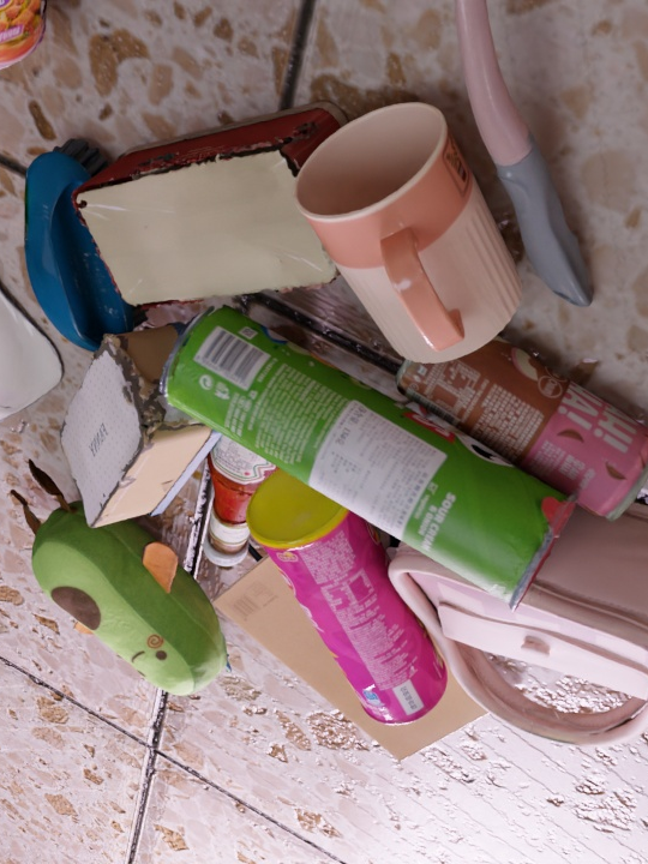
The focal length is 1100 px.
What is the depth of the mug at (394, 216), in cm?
54.6
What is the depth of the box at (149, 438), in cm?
76.1
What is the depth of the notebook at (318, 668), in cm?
86.4
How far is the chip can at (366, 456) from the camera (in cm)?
62.0
